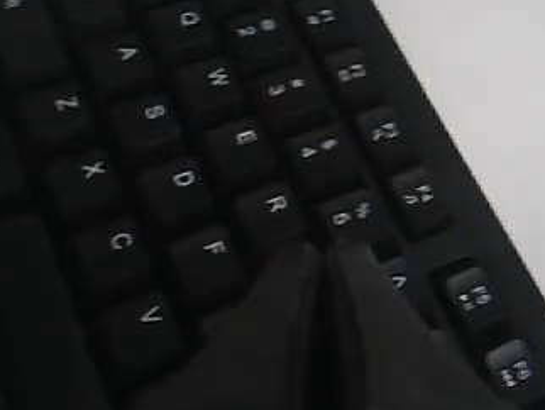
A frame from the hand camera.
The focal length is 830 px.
camera range to the keyboard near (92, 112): 8.1 inches
the keyboard lateral side relative to the gripper: Left
